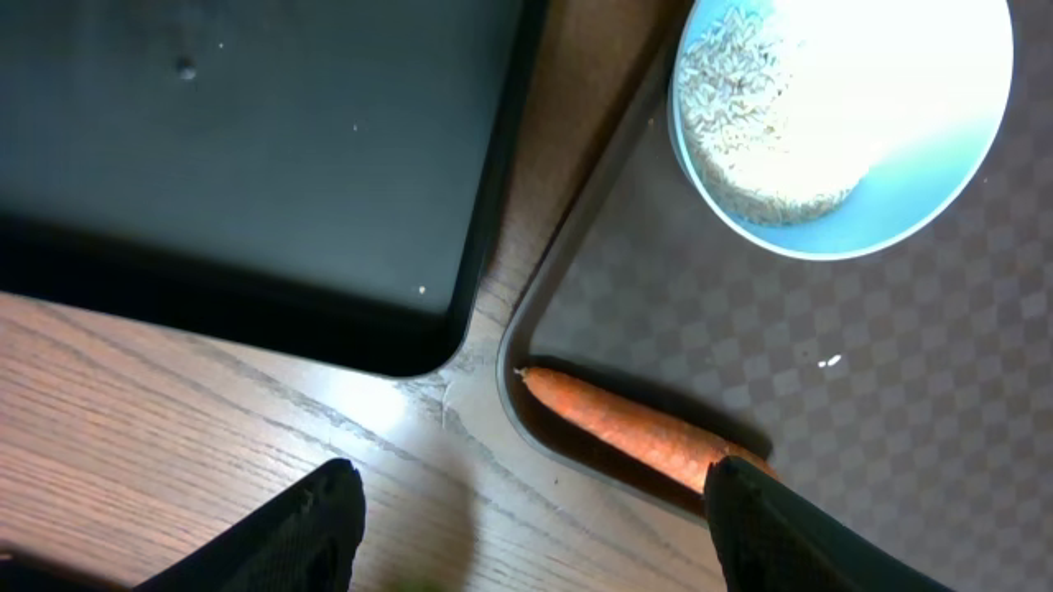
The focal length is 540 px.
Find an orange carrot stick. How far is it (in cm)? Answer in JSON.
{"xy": [634, 431], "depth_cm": 23.5}
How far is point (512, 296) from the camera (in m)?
0.241
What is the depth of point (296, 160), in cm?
22.1
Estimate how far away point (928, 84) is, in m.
0.204
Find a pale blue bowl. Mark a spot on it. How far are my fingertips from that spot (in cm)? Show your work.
Where the fingertips would meet: pixel (525, 486), depth ≈ 9.5 cm
Pale blue bowl: pixel (839, 114), depth ≈ 21.7 cm
Forward = object depth - fingertip depth = 21.7 - 9.5 = 12.2 cm
Right of the fingertips ≈ 12.7 cm
Down from the fingertips ≈ -10.8 cm
Distance = sqrt(forward^2 + right^2 + down^2) = sqrt(12.2^2 + 12.7^2 + (-10.8)^2) = 20.7 cm
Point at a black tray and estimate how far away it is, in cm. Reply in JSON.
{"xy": [247, 165], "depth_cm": 22.0}
